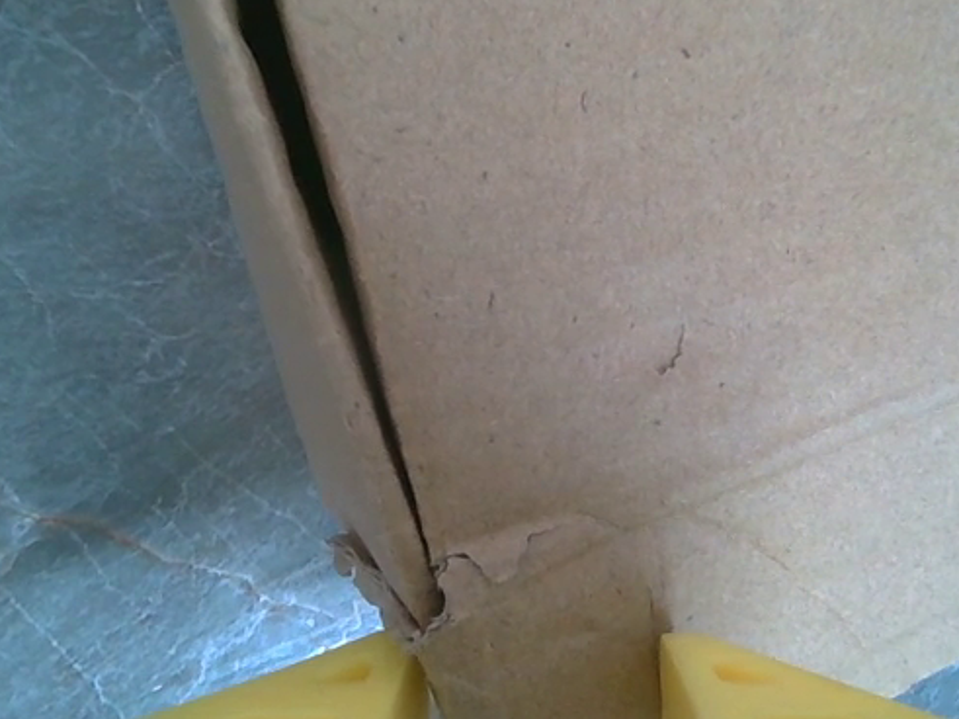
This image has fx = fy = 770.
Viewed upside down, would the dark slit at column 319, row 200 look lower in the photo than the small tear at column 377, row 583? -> yes
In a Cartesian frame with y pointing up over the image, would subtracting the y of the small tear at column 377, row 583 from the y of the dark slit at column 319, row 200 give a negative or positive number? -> positive
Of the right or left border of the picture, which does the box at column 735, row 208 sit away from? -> left
